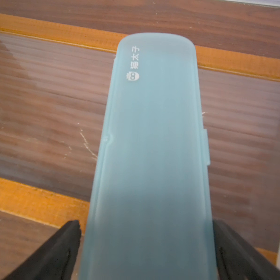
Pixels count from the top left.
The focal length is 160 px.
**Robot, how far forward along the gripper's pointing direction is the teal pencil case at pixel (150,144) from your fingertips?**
40 mm or so.

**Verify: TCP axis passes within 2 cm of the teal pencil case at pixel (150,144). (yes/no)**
No.

